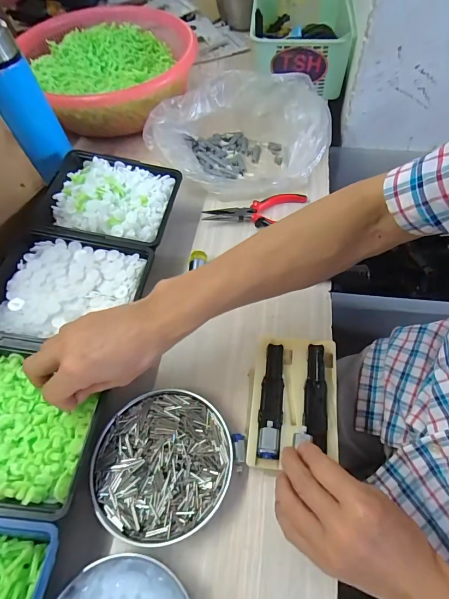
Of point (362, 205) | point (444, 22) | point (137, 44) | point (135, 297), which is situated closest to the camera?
point (362, 205)

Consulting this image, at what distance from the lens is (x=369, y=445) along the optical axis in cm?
44.2

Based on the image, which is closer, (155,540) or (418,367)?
(155,540)

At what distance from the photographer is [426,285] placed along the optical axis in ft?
2.364

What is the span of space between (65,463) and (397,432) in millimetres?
361

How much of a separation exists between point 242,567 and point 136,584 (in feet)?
0.299

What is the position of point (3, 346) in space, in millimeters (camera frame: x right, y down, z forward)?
(-222, 46, 380)

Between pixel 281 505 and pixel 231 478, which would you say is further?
pixel 231 478

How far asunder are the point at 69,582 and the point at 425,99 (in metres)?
0.828

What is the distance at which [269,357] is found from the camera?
15.79 inches

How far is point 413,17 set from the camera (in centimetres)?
50.0

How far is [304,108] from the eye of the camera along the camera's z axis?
0.556 m

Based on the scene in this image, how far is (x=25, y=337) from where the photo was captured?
0.390 meters

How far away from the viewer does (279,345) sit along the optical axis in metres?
0.407

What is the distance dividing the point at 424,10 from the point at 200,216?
46.1cm

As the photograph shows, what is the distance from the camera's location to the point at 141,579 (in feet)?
1.035

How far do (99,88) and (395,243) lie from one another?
526 mm

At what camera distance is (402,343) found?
18.43 inches

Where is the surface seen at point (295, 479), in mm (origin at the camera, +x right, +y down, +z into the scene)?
(61, 150, 296)

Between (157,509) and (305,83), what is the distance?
635mm

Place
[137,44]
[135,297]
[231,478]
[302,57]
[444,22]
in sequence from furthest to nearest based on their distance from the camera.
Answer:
[137,44] > [302,57] > [444,22] > [135,297] > [231,478]

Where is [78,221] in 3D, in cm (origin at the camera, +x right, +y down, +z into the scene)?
(-18.4, -10.1, 46.5)

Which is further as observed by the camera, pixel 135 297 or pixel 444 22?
pixel 444 22
